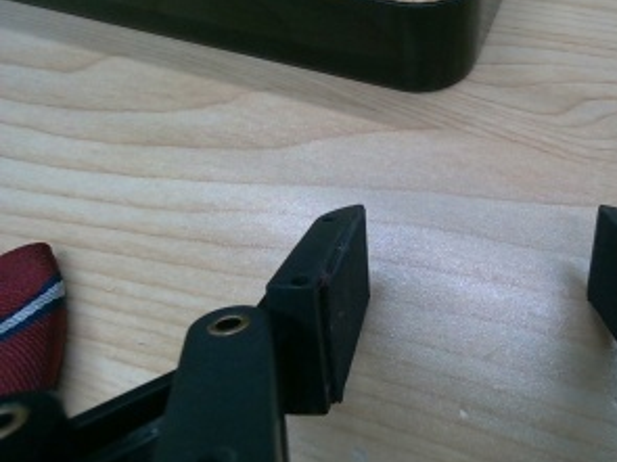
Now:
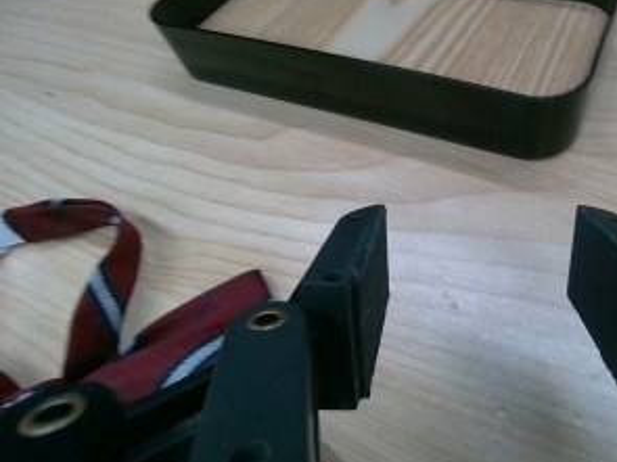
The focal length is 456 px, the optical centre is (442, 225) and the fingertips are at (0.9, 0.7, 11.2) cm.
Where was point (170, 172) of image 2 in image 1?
out of view
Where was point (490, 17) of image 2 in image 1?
out of view
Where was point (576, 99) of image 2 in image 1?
[470, 8]
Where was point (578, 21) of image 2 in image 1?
out of view
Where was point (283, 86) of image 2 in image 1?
[108, 5]
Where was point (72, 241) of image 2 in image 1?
out of view
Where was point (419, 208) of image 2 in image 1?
[275, 154]
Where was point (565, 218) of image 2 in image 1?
[457, 162]
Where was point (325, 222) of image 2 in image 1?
[151, 177]
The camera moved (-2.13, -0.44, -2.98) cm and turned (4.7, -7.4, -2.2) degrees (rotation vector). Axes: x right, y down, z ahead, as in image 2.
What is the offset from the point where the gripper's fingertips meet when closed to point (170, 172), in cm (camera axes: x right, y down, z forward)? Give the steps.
Match in image 1: out of view, so can't triangulate
Depth: about 18.7 cm
Right of the camera = (x - centre x) * depth / focal length = (170 - 442) * 18.7 / 456 = -11.2 cm
Down from the camera = (y - centre y) * depth / focal length = (172 - 225) * 18.7 / 456 = -2.2 cm
From the fingertips = (right, down, depth) - fingertips = (-11.2, -2.2, 18.7) - (0.9, 0.7, 11.2) = (-12.1, -2.9, 7.5) cm
Between the fingers? no
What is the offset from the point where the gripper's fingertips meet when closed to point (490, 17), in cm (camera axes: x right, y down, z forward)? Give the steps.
Match in image 1: out of view, so can't triangulate
Depth: about 21.0 cm
Right of the camera = (x - centre x) * depth / focal length = (490 - 442) * 21.0 / 456 = 2.2 cm
Down from the camera = (y - centre y) * depth / focal length = (17 - 225) * 21.0 / 456 = -9.6 cm
From the fingertips = (right, down, depth) - fingertips = (2.2, -9.6, 21.0) - (0.9, 0.7, 11.2) = (1.3, -10.3, 9.8) cm
Between the fingers? no
